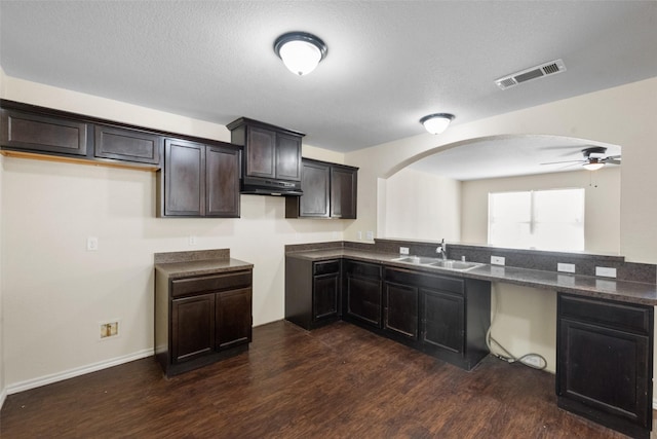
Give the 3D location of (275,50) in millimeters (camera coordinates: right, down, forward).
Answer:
(-348, -1109, 1907)

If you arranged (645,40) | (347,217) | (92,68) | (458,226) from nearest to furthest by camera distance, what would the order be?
(645,40), (92,68), (347,217), (458,226)

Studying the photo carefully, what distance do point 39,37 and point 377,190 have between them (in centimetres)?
366

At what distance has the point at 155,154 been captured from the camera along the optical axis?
2.71 meters

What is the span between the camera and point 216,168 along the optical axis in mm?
3080

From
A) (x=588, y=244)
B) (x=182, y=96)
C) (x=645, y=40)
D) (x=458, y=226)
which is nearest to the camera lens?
(x=645, y=40)

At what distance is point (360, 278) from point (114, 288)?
8.75ft

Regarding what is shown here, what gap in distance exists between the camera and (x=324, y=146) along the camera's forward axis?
440cm

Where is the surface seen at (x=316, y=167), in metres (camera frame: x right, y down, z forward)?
(-0.17, -0.74, 4.09)

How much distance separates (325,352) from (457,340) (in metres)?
1.33

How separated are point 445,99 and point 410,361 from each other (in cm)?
257

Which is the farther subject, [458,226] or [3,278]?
[458,226]

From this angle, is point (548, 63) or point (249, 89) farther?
point (249, 89)

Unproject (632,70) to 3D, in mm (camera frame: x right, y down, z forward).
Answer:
(2240, -1095, 2131)

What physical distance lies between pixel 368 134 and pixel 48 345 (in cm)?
387

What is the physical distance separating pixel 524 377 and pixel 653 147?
2153 mm

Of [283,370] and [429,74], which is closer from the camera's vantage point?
[429,74]

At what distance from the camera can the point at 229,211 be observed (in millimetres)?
3162

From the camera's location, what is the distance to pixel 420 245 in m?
3.82

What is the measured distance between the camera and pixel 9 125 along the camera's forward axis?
6.93ft

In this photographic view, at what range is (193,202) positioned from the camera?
2934 millimetres

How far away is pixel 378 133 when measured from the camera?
3750mm

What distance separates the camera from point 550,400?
7.51 feet
